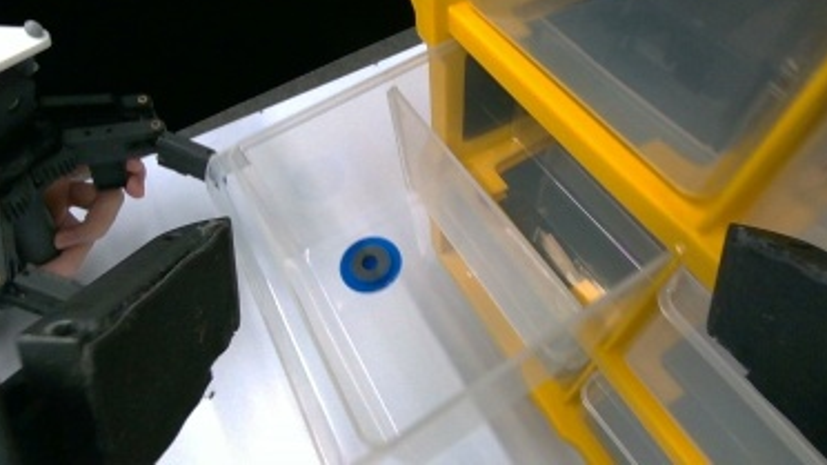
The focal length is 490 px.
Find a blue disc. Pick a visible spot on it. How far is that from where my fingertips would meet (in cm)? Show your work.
Where the fingertips would meet: pixel (462, 226), depth ≈ 11.2 cm
Blue disc: pixel (370, 265), depth ≈ 22.5 cm
Ahead = object depth - fingertip depth = 22.5 - 11.2 = 11.3 cm
Right of the fingertips ≈ -3.4 cm
Down from the fingertips ≈ 2.5 cm
Distance = √(ahead² + right² + down²) = √(11.3² + (-3.4)² + 2.5²) = 12.1 cm
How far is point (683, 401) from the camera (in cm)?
17.5
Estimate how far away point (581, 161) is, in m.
0.152
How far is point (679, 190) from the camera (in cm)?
13.0
